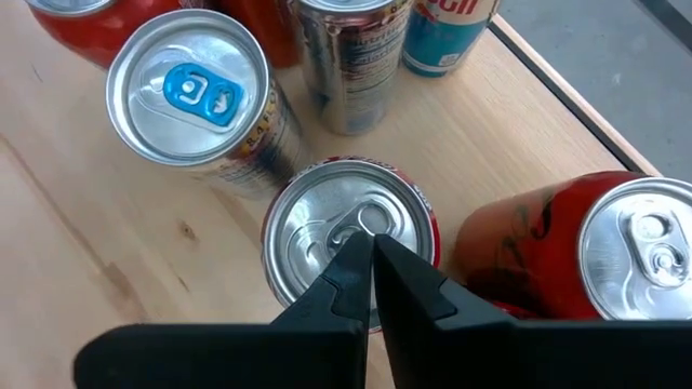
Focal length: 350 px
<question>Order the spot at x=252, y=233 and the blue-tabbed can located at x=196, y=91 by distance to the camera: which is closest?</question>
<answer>blue-tabbed can located at x=196, y=91</answer>
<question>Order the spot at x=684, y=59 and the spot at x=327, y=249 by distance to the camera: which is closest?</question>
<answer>spot at x=327, y=249</answer>
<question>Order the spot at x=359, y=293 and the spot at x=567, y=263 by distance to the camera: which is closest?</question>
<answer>spot at x=359, y=293</answer>
